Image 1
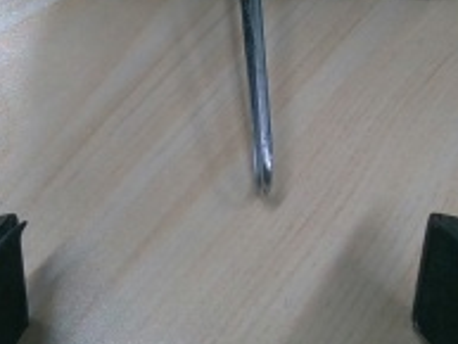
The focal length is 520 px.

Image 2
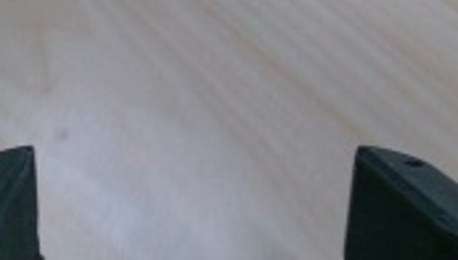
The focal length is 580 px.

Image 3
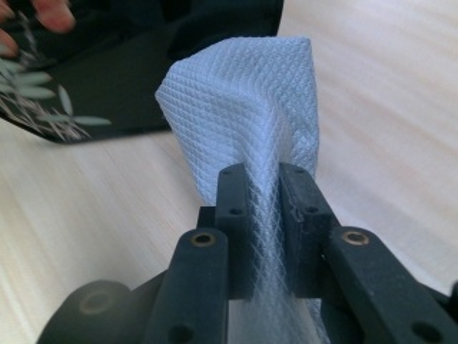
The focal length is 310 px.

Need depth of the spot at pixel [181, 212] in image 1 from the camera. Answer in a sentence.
Its depth is about 11.1 cm.
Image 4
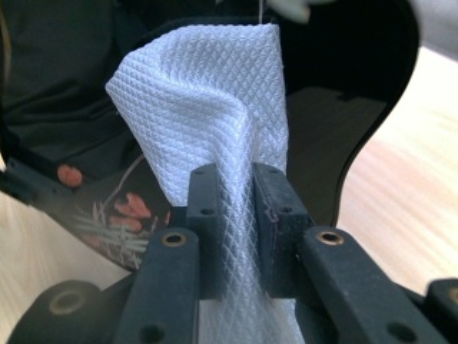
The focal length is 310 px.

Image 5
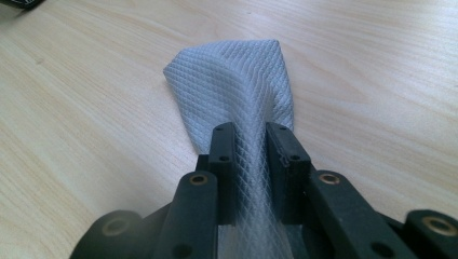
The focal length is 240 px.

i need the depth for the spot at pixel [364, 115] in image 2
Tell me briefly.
15.4 cm.
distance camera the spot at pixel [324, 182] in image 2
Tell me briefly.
Approximately 14.1 cm.
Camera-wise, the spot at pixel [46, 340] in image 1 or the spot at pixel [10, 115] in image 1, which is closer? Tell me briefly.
Going with the spot at pixel [46, 340] in image 1.
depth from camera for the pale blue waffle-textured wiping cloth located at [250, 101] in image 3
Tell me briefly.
Estimated at 10.2 cm.
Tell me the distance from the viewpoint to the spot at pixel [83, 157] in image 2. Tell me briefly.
13.7 cm or so.
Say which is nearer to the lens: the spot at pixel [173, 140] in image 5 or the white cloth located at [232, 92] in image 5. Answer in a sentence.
It looks like the white cloth located at [232, 92] in image 5 is nearer.
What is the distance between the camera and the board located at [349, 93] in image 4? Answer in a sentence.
That's 13.1 cm.
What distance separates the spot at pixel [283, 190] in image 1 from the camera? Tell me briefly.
Estimated at 11.7 cm.
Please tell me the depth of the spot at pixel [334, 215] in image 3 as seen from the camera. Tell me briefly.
7.5 cm or so.
